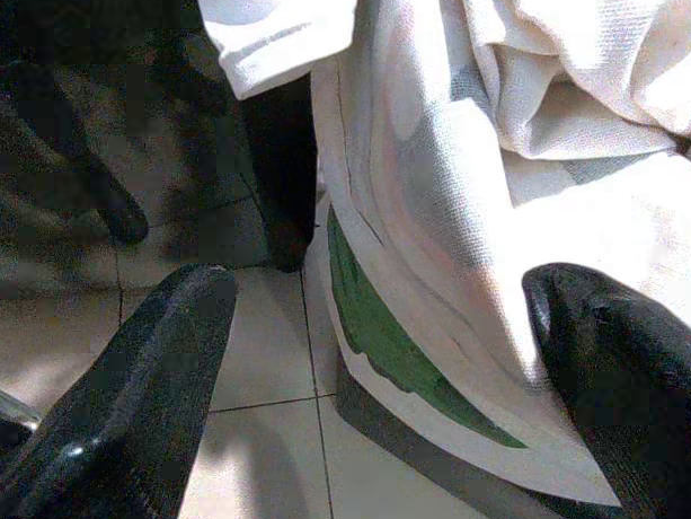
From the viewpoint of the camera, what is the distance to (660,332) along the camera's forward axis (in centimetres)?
6.8

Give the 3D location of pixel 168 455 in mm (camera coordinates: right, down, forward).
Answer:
(-27, 30, 69)

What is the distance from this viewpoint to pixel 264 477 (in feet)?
2.114

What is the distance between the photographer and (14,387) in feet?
2.163

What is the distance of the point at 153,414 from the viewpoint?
0.209 feet

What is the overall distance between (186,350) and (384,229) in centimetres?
10.2

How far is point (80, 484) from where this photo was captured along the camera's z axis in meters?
0.052

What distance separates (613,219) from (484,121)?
0.040 metres

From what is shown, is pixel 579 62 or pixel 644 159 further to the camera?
pixel 644 159

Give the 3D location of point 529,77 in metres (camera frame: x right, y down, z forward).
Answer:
(0.040, -0.040, 0.099)

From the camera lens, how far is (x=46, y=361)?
0.674m

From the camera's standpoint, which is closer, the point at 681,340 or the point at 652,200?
the point at 681,340

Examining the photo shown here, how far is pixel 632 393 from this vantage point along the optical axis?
0.229 feet

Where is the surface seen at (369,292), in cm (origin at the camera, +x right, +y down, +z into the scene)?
(1.3, 1.8, 24.6)

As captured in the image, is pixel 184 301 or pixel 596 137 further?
pixel 596 137

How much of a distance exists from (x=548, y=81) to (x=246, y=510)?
2.235 feet

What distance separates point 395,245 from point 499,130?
6.4 centimetres

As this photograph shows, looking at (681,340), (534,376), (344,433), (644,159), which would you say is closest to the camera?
(681,340)

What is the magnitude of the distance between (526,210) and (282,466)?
2.088ft

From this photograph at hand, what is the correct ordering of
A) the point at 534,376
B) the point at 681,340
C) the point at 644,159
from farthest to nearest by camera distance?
the point at 644,159, the point at 534,376, the point at 681,340

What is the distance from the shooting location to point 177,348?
0.072 meters

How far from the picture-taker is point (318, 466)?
2.147 ft

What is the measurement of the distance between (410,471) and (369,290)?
517 millimetres
